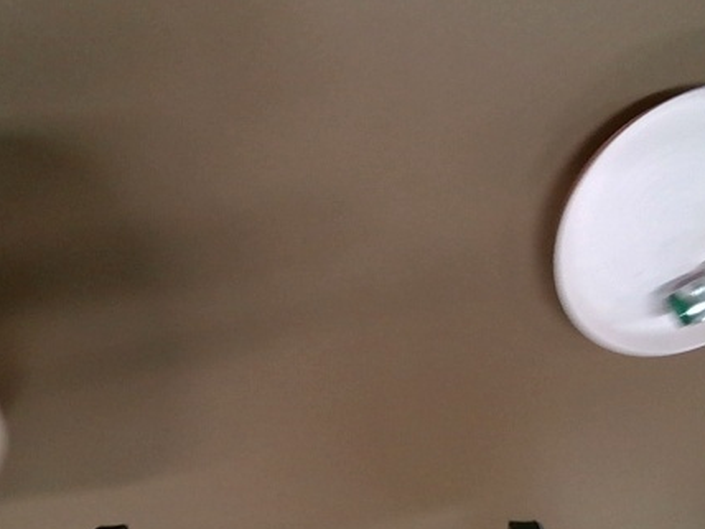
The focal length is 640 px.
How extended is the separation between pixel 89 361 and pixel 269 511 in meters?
0.182

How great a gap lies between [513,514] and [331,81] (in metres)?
0.380

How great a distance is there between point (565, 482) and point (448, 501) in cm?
9.9

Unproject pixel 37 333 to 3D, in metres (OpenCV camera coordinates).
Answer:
(-0.196, 0.043, 0.395)

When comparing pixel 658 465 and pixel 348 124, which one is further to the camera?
pixel 658 465

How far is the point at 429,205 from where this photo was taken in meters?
0.394

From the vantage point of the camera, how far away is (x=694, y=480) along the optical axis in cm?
53.2

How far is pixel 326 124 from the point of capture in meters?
0.365

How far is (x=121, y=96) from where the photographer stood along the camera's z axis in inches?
13.55

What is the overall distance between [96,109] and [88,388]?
0.182m

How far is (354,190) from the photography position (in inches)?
15.09

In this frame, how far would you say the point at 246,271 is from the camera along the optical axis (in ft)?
1.300

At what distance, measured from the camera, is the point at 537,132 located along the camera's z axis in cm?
38.2

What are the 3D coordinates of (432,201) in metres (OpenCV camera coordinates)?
(0.049, -0.038, 0.393)

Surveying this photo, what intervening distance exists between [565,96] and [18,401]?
0.393 metres

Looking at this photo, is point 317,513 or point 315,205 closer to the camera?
point 315,205

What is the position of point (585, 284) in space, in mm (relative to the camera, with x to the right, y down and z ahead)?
(156, 13, 424)

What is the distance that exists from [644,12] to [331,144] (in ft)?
0.624

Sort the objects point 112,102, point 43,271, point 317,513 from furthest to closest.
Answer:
1. point 317,513
2. point 43,271
3. point 112,102

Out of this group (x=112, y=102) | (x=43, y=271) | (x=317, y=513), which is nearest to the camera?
(x=112, y=102)

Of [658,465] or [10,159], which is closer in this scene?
[10,159]

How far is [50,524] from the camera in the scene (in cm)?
46.2

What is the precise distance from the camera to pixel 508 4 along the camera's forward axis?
0.351 metres
